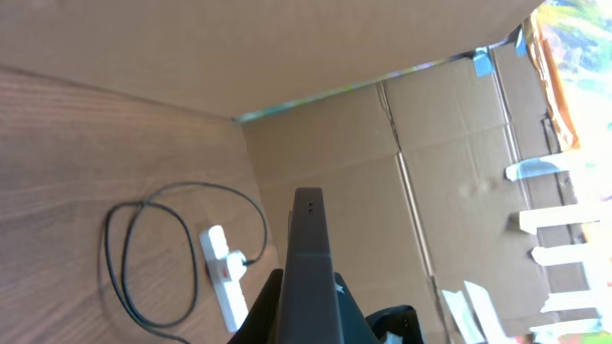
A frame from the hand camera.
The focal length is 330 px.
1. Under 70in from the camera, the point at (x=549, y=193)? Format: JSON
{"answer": true}
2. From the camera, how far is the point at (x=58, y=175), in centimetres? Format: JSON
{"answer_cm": 38.0}
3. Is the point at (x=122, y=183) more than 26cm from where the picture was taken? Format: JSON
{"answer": true}
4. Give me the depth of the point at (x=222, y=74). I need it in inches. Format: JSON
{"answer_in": 22.4}
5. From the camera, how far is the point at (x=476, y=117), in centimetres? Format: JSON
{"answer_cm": 89.3}
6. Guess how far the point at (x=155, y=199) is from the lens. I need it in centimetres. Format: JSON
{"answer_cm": 53.2}
